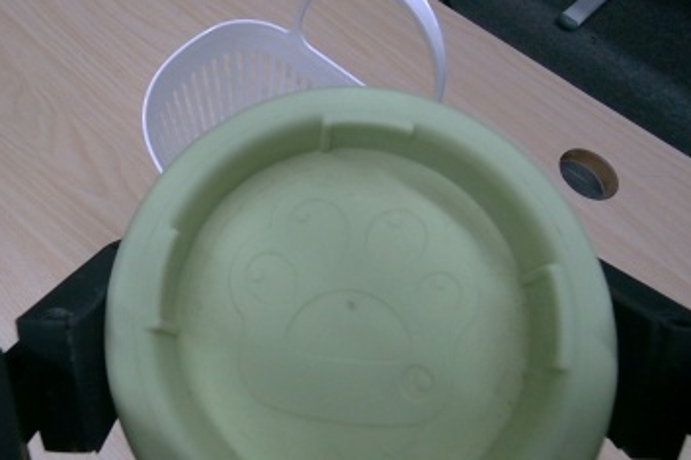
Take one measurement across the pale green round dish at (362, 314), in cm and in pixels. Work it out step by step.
True size ≈ 7.9 cm
Edges: (114, 273), (600, 273)
Size in the image = 600 - 114 = 486 px
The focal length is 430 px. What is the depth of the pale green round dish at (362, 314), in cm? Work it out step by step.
Depth = focal length × true size / size in the image = 430 × 7.9 / 486 = 7.0 cm
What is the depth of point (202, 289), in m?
0.07
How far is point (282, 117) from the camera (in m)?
0.07
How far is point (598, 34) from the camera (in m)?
1.49
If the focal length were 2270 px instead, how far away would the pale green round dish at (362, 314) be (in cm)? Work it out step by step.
Depth = focal length × true size / size in the image = 2270 × 7.9 / 486 = 36.9 cm
